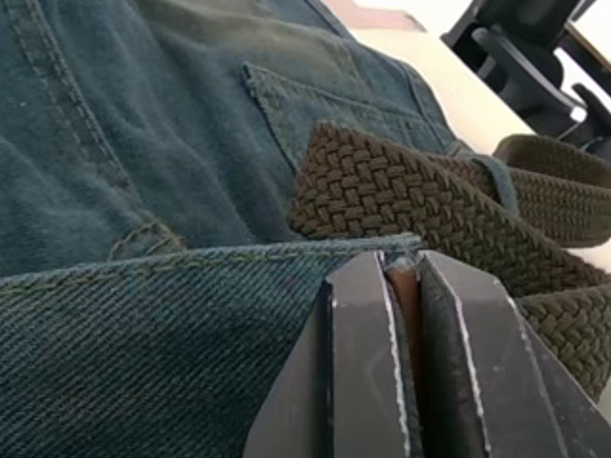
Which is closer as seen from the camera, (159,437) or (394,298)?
(394,298)

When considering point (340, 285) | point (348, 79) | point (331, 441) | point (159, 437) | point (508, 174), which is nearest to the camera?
point (331, 441)

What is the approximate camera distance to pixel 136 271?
11.0 centimetres

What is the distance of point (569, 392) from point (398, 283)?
0.027m

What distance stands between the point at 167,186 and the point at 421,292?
13.0 cm

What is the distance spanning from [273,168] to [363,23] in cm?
29.7

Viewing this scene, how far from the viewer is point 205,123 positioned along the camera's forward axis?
24.2cm

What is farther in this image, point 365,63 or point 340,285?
point 365,63

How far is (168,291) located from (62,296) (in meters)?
0.015

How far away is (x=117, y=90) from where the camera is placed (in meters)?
0.221

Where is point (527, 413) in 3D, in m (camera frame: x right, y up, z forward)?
(0.019, -0.016, 0.064)

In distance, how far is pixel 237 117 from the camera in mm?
259

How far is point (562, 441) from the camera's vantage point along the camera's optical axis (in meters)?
0.062

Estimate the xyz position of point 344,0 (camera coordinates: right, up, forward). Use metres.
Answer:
(0.028, 0.162, 0.536)

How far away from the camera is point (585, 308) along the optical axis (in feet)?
0.569

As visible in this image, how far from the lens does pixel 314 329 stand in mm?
77

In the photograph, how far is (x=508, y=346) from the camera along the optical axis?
0.071 m

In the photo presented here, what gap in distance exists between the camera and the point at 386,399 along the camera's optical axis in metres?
0.065

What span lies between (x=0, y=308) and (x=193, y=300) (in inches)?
1.03

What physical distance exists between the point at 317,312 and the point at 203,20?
0.238 metres

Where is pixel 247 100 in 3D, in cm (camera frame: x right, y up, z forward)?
(-2.1, 4.6, 27.3)

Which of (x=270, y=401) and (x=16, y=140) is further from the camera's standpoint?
(x=16, y=140)

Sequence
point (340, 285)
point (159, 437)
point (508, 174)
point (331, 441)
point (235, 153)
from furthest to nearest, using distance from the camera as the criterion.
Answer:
1. point (508, 174)
2. point (235, 153)
3. point (159, 437)
4. point (340, 285)
5. point (331, 441)
